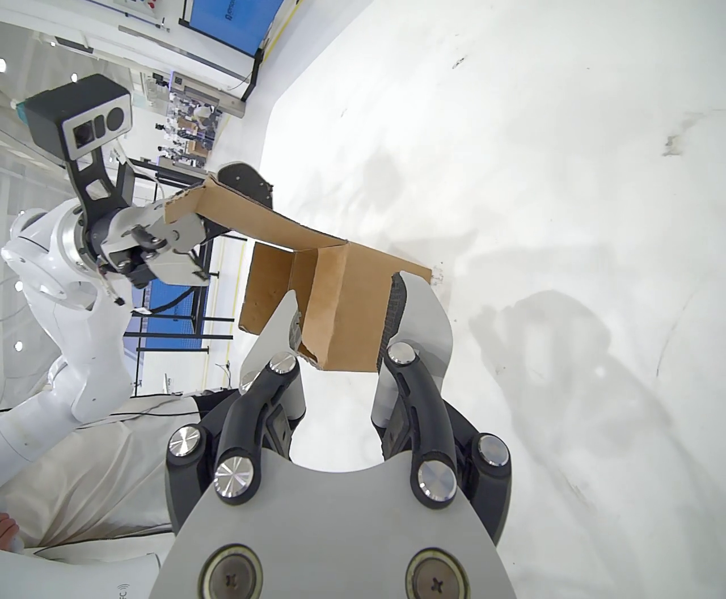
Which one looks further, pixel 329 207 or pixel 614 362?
pixel 329 207

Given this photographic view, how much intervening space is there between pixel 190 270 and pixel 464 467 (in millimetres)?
181

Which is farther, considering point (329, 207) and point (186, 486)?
point (329, 207)

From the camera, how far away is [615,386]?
10.6cm

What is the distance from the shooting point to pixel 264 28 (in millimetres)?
2987

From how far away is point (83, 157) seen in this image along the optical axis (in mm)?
194

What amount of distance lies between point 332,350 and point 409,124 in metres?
0.209

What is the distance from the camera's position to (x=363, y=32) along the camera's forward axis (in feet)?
1.025

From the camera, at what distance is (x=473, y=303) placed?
6.66 inches

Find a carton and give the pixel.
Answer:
[273,226]

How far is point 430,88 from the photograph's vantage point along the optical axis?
21.4 centimetres

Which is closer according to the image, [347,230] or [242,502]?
[242,502]

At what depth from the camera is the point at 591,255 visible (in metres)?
0.118

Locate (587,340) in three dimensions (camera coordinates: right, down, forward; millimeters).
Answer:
(114, 23, 117)

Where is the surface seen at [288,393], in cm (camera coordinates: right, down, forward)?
(-1.8, 3.2, 8.6)

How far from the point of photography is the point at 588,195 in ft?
0.396

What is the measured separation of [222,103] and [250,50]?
78.6 cm

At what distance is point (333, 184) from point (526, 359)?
0.942 ft
